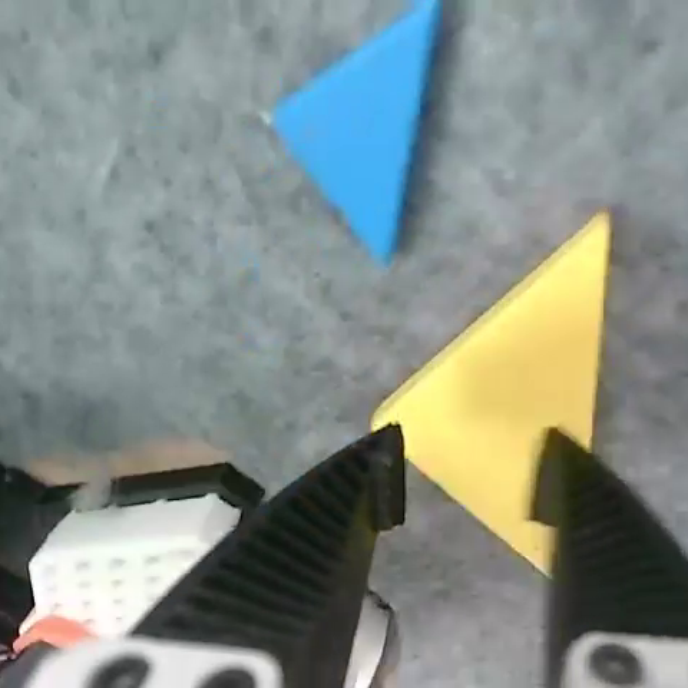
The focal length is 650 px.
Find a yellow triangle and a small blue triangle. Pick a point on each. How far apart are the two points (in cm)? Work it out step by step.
Yellow triangle: pixel (518, 376), depth ≈ 13.8 cm
Small blue triangle: pixel (349, 125), depth ≈ 11.3 cm
Gap in the image plane ≈ 5.6 cm
Depth gap = 13.8 − 11.3 = 2.5 cm
Distance = √(gap in the image plane² + depth gap²) = √(5.6² + 2.5²) = 6.1 cm
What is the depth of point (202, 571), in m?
0.09
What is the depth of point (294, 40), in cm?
11.2
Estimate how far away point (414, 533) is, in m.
0.17
